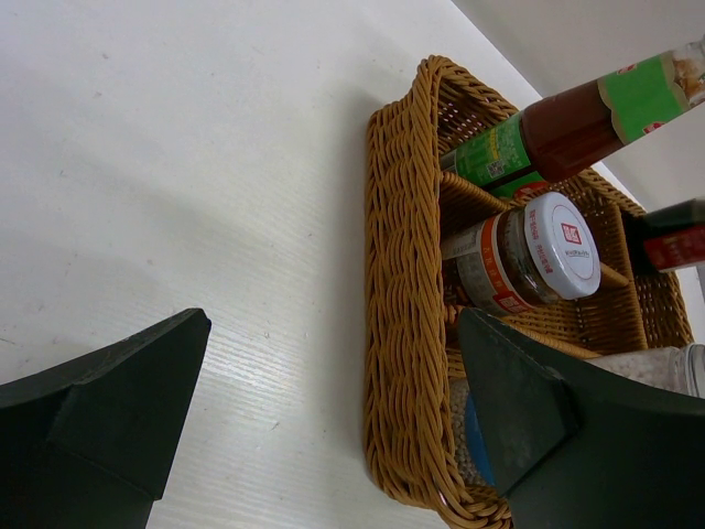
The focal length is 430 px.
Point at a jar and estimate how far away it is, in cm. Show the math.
Location: (530, 258)
Opposite edges: (505, 212), (529, 309)
Size in pixels = √((529 − 505)² + (309 − 212)²) = 100 px
Real size ≈ 5.7 cm
Depth = focal length × real size ÷ size in pixels = 430 × 5.7 ÷ 100 = 24.5 cm
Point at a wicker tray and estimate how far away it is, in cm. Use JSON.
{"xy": [420, 204], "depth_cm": 23.8}
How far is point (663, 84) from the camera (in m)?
0.219
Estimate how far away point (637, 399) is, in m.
0.068
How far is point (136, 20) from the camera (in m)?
0.232
